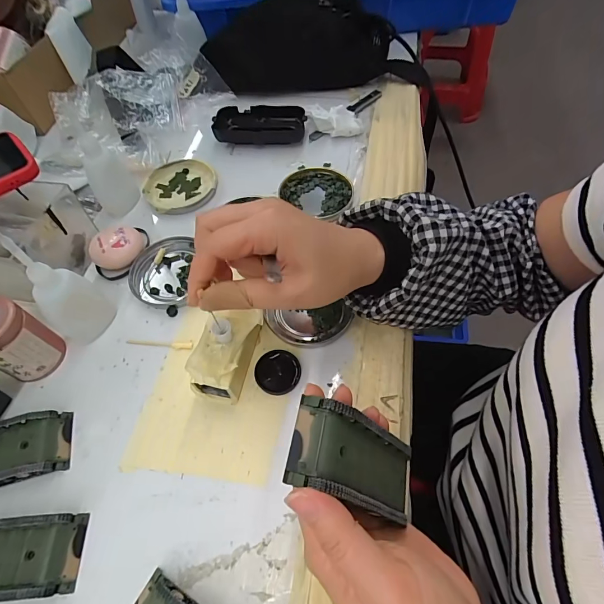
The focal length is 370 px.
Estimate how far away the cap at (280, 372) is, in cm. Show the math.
Endpoints: (253, 372), (301, 372)
Real span ≈ 3.8 cm
Span in the image = 301 - 253 = 48 px
Depth = focal length · real span / span in the image = 370 · 3.8 / 48 = 29.3 cm
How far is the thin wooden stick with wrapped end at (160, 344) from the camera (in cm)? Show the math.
Endpoints: (126, 343), (193, 345)
Real span ≈ 5.7 cm
Span in the image = √((193 - 126)² + (345 - 343)²) = 67 px
Depth = focal length · real span / span in the image = 370 · 5.7 / 67 = 31.5 cm
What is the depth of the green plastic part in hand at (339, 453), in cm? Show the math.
Endpoints: (292, 437), (409, 481)
Real span ≈ 6.7 cm
Span in the image = √((409 - 292)² + (481 - 437)²) = 125 px
Depth = focal length · real span / span in the image = 370 · 6.7 / 125 = 19.8 cm
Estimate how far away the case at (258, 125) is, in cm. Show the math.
Endpoints: (211, 125), (305, 125)
Real span ≈ 11.6 cm
Span in the image = 305 - 211 = 94 px
Depth = focal length · real span / span in the image = 370 · 11.6 / 94 = 45.7 cm
